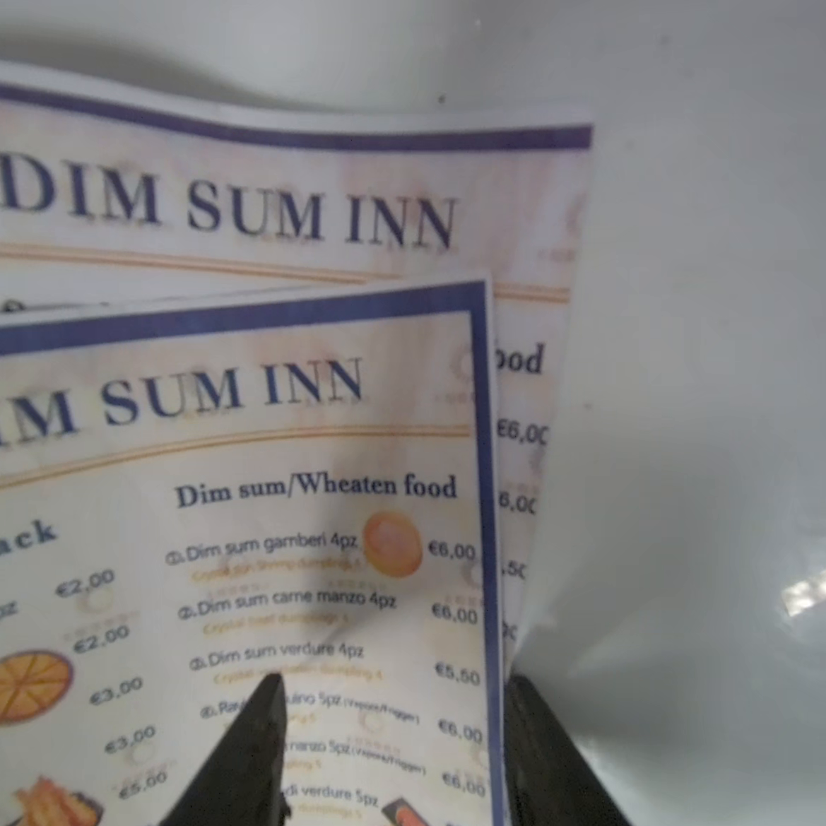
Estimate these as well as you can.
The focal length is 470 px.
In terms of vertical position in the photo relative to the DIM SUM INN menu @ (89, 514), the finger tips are further down.
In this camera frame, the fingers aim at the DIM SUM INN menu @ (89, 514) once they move up.
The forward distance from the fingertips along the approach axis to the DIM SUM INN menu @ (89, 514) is 0.6cm.
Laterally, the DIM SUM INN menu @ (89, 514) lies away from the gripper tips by 5.8cm left.
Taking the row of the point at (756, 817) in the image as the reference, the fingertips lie above it.
